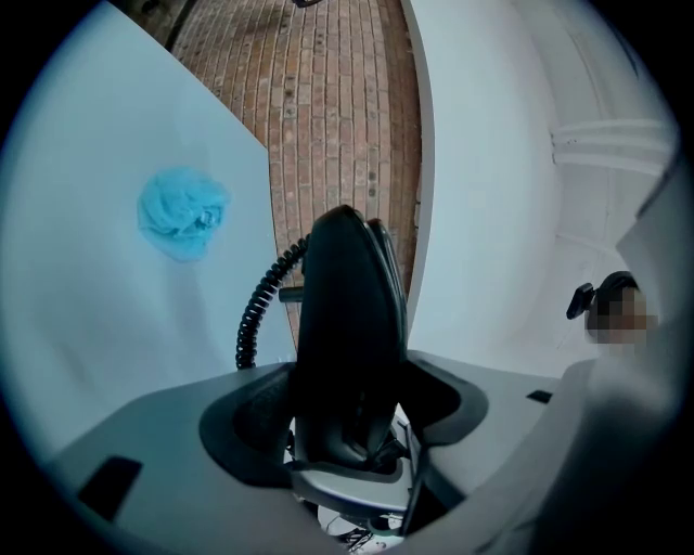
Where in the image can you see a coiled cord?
(257, 314)

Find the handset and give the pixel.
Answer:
(348,336)

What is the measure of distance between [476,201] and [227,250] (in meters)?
0.97

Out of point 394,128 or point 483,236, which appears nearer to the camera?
point 394,128

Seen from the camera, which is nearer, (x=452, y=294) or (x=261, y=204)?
(x=261, y=204)

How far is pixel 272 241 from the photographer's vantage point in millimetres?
648

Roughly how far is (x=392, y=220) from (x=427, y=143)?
37.9 cm

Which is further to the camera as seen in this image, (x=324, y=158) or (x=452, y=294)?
(x=452, y=294)

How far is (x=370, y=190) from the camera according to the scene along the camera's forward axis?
66.6cm

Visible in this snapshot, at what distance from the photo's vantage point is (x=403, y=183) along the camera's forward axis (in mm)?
674

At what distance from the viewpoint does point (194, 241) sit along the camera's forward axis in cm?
18.1

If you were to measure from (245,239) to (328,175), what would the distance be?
0.43 metres

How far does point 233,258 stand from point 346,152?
1.959 feet

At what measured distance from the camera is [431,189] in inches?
23.29

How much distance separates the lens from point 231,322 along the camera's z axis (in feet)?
0.99

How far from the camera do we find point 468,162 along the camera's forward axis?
54.2 centimetres

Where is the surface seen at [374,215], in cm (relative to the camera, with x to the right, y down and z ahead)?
(12.8, -27.7, 71.2)

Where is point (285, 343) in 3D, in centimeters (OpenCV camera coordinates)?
(-28.5, 31.6, 71.8)

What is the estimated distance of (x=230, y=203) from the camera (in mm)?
310
